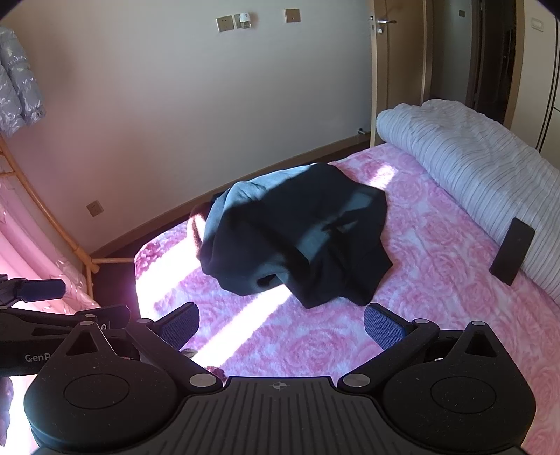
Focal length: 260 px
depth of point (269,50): 37 in
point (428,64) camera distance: 38 in
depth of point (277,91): 44 in
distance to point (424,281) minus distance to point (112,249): -32 in
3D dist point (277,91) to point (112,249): 50 in
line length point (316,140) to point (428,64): 32 in
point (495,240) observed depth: 20 in
